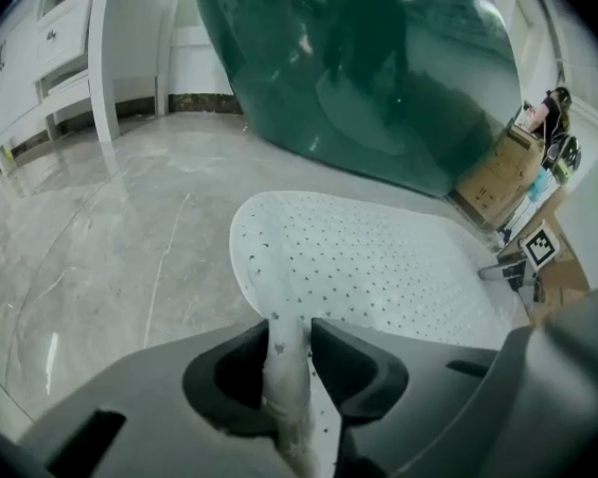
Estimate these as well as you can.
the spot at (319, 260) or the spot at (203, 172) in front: the spot at (319, 260)
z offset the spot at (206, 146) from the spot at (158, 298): 20.0 cm
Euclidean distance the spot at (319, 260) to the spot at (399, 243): 14.7 cm
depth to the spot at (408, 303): 15.0 cm
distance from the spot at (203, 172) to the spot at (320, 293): 24.5 cm
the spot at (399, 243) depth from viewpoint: 22.2 cm
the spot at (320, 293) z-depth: 13.3 cm
